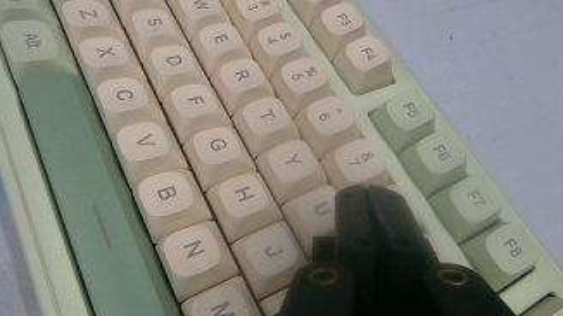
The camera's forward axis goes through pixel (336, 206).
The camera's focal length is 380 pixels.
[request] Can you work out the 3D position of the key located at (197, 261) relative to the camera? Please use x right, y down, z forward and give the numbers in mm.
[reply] (-37, 15, 99)
